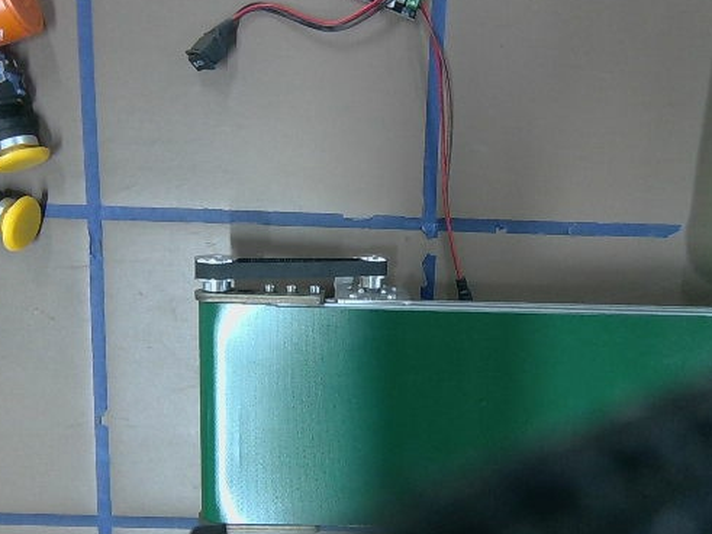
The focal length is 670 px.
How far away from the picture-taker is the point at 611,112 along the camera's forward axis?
478mm

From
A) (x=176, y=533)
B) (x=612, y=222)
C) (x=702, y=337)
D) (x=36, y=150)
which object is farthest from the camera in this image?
(x=176, y=533)

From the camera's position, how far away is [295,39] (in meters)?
0.471

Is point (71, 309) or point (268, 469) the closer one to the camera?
point (268, 469)

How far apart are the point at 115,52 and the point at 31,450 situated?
0.300 m

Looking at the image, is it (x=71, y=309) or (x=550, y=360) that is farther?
(x=71, y=309)

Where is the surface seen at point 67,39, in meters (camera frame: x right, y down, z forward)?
(-0.198, -0.155, 0.474)

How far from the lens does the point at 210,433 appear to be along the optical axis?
1.424ft

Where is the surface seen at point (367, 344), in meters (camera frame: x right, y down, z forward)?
(0.007, 0.049, 0.424)

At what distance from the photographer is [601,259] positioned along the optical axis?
0.492 m

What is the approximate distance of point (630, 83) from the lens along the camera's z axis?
1.558 ft

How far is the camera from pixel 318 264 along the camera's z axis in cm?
44.2

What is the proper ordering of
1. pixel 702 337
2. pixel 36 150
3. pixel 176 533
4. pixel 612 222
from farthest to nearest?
pixel 176 533
pixel 612 222
pixel 36 150
pixel 702 337

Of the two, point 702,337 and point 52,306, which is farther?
point 52,306

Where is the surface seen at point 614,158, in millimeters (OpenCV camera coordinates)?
(186, -78, 482)

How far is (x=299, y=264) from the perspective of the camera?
0.438m

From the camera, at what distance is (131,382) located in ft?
1.656

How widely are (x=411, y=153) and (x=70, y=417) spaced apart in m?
0.321

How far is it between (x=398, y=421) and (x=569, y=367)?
0.115m

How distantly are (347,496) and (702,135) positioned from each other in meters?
0.356

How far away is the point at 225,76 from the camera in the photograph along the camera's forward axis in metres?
0.475

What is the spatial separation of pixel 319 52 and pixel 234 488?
300 mm

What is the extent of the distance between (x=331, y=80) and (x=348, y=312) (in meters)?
0.168
